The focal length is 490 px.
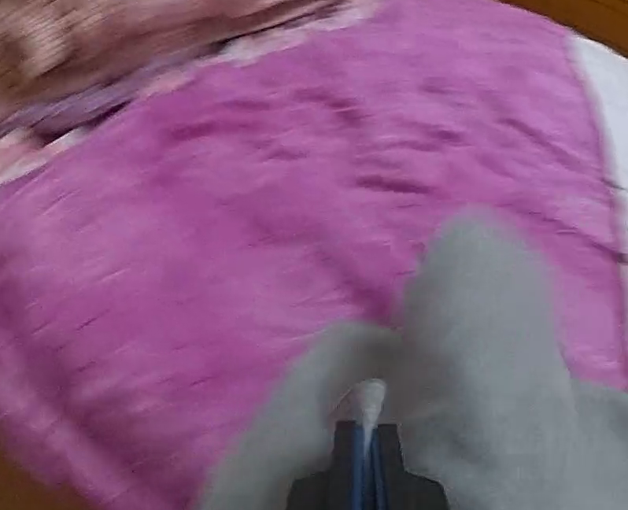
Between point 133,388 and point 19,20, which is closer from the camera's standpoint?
point 133,388

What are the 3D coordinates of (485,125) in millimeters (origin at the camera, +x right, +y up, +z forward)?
(172, 136, 458)

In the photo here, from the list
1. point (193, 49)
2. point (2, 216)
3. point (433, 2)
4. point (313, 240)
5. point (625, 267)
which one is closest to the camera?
point (2, 216)

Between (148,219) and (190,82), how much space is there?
196mm

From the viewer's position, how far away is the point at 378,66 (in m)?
0.541

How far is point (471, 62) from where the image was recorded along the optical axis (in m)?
0.626

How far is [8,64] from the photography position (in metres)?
0.326

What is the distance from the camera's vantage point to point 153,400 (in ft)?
0.549

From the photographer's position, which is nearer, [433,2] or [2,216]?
[2,216]

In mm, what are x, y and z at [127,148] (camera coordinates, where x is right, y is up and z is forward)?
(-117, 68, 281)

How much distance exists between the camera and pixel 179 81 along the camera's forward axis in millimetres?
402

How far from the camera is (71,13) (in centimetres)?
32.2

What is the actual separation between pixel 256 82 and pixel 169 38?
0.384 feet

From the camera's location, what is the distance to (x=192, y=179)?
0.302 metres

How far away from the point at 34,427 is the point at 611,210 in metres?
0.462

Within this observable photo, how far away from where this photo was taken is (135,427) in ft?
0.529

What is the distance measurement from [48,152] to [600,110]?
0.692 m
